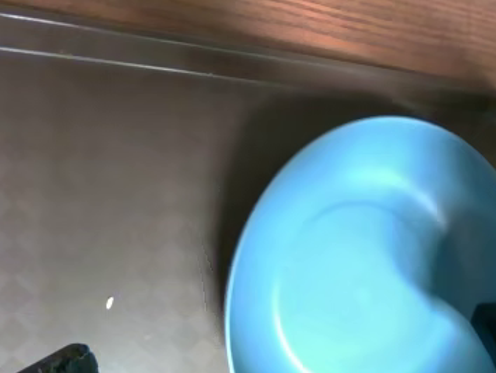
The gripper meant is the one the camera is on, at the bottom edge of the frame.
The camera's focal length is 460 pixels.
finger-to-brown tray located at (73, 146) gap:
187 mm.
